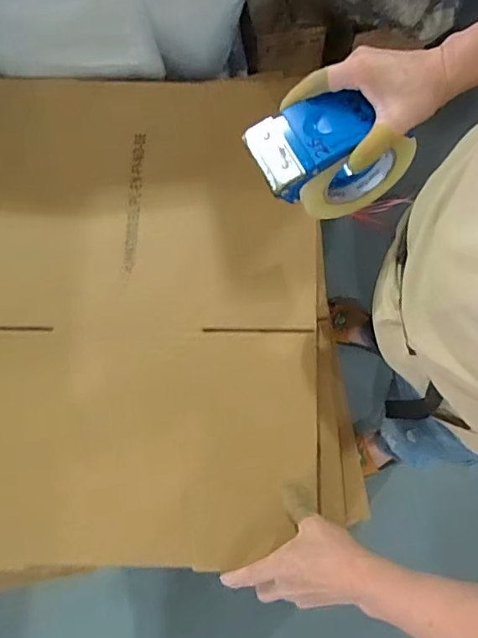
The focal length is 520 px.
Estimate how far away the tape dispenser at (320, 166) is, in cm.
52.2
